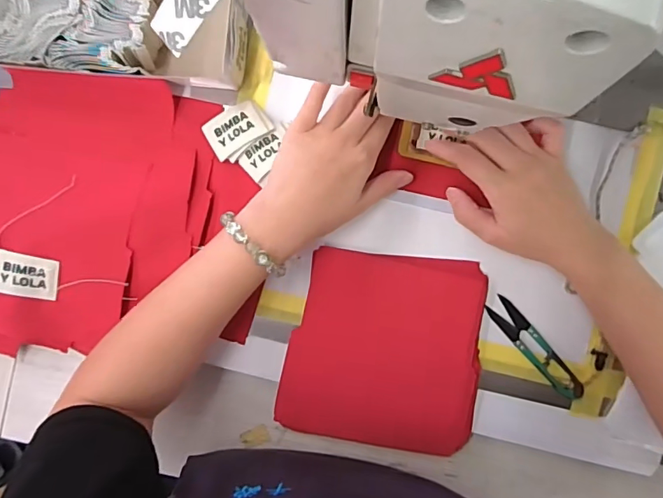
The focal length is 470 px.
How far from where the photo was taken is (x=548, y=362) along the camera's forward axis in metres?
0.40

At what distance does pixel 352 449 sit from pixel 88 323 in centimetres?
25.7

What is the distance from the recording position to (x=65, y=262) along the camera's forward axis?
0.38m

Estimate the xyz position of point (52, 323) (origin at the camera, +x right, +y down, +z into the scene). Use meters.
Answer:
(-0.233, 0.062, 0.397)

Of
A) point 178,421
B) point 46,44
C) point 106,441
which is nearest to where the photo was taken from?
point 106,441

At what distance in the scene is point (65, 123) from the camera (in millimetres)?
401

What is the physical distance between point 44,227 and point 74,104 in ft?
0.36

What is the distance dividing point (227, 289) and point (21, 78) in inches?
10.28

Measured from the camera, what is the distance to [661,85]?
39.9cm

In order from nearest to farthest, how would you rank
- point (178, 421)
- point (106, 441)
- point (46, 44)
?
point (106, 441) < point (46, 44) < point (178, 421)

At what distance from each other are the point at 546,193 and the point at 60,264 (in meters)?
0.38

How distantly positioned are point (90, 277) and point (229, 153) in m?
0.15

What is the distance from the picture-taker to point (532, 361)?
401 millimetres

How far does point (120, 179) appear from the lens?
394 millimetres

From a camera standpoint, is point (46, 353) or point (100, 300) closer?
point (100, 300)

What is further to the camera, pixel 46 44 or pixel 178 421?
pixel 178 421

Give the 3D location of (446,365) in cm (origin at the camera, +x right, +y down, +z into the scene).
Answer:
(9.5, 9.6, 39.1)

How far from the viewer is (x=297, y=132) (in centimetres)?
36.2

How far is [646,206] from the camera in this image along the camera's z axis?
399 mm

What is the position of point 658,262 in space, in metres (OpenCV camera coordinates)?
(0.271, 0.011, 0.393)

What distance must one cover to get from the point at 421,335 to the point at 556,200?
15.0 centimetres

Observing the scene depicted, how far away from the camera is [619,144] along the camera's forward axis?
0.40m
